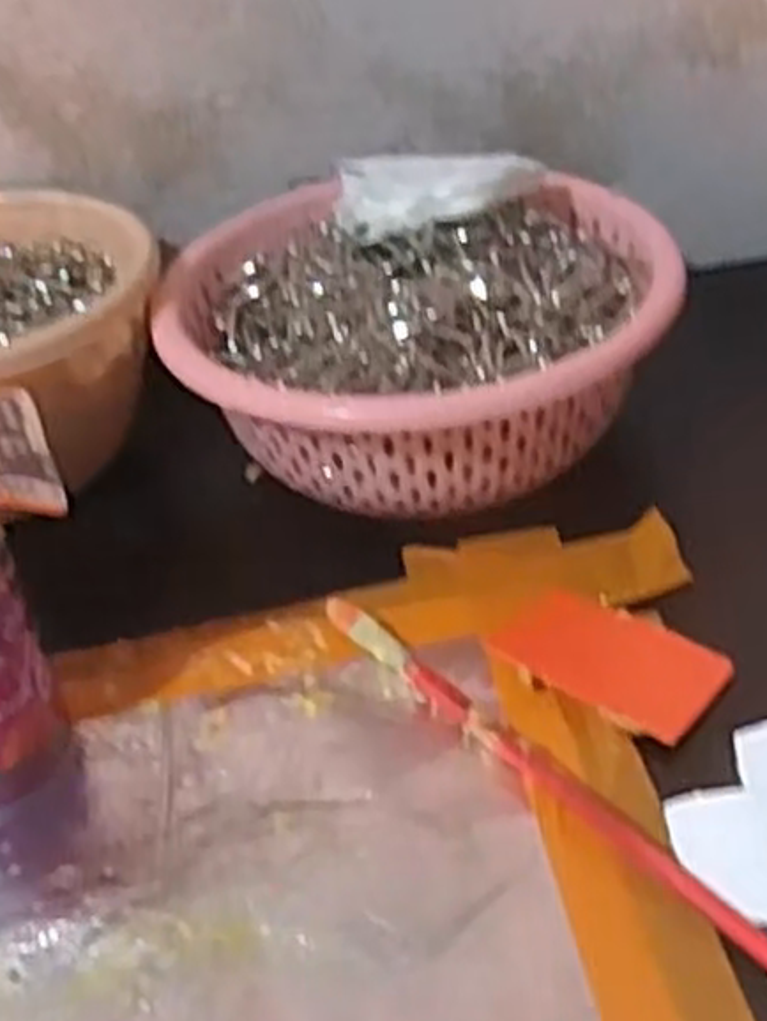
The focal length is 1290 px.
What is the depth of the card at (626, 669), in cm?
46.9
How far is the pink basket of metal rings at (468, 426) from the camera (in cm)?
57.5
